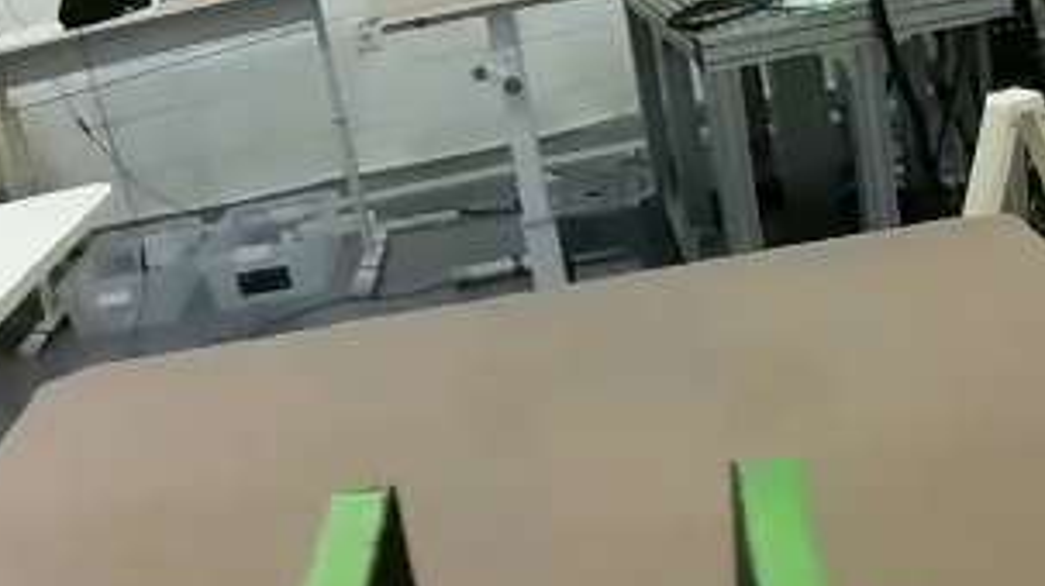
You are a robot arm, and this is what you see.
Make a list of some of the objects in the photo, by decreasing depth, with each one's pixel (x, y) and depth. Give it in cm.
1. clear plastic bin: [125, 277]; 391.7 cm
2. clear plastic bin: [284, 253]; 366.2 cm

